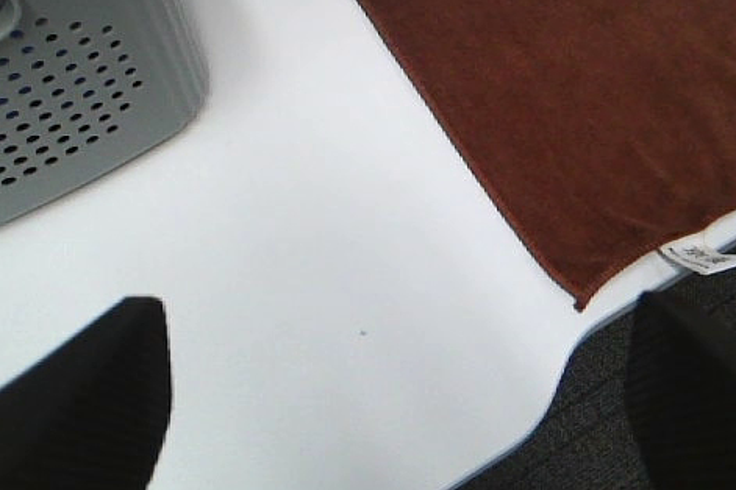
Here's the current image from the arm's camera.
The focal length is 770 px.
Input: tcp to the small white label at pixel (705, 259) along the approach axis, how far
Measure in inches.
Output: 8.9 inches more.
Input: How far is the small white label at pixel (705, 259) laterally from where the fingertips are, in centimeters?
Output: Estimate: 15.2 centimeters right.
